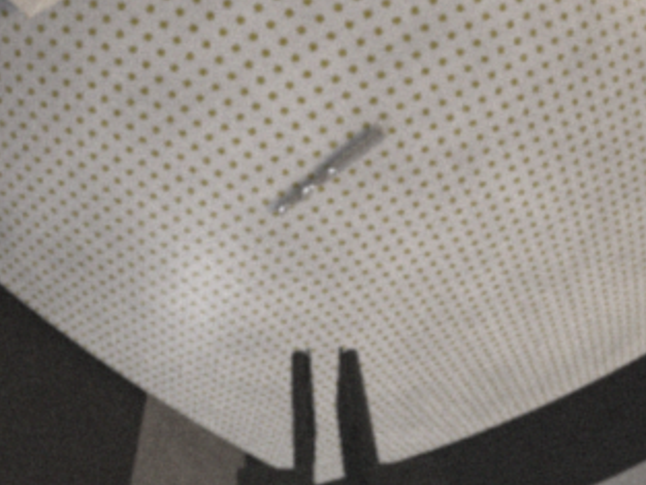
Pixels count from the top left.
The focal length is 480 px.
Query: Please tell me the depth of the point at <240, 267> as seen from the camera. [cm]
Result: 26.2
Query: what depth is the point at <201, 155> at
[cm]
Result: 21.5
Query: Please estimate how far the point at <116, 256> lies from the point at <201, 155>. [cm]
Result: 8.4
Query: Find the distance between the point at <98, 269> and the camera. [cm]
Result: 25.6
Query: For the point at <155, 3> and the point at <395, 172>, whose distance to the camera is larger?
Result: point at <395, 172>
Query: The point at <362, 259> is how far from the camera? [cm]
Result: 26.4
